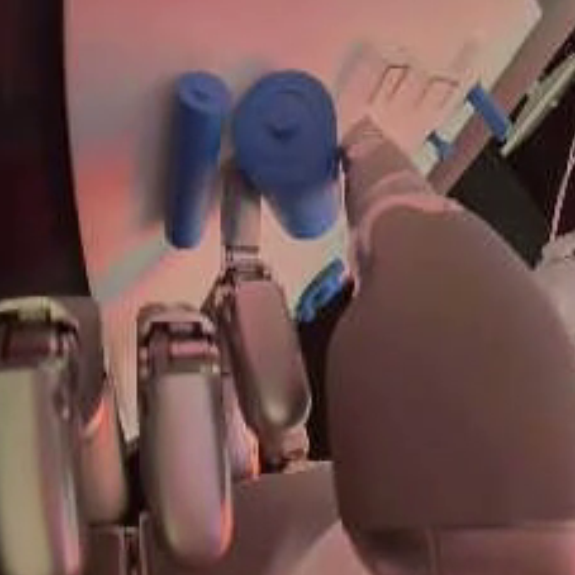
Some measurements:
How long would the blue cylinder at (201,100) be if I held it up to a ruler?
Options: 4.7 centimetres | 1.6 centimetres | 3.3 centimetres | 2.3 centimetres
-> 4.7 centimetres
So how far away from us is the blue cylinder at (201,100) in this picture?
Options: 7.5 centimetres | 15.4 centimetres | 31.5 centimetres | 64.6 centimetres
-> 7.5 centimetres
